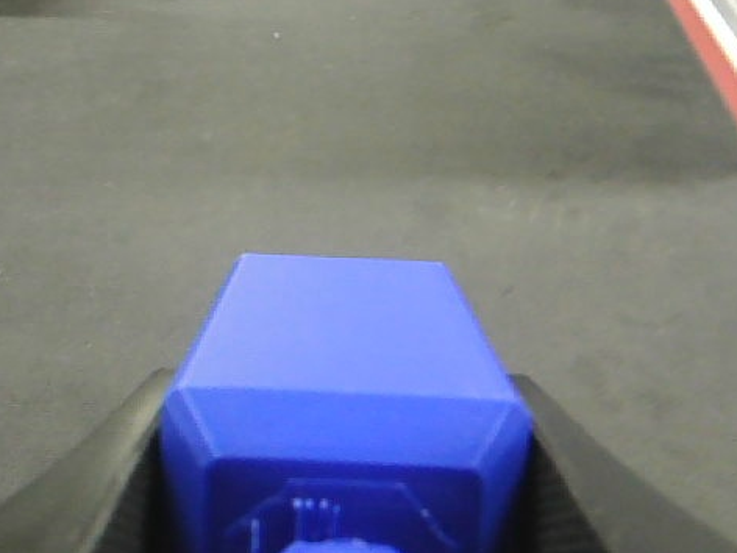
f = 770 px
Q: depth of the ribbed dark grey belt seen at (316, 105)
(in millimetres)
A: 739 millimetres.
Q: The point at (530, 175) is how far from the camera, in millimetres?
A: Roughly 660 millimetres.
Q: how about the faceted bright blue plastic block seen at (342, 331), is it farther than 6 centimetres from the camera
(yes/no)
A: yes
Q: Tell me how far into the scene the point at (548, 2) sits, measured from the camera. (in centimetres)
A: It's about 90.9 centimetres away.
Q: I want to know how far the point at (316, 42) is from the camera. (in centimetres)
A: Maybe 83.0 centimetres.
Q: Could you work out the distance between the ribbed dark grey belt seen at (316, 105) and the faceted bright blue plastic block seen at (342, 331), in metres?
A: approx 0.647 metres
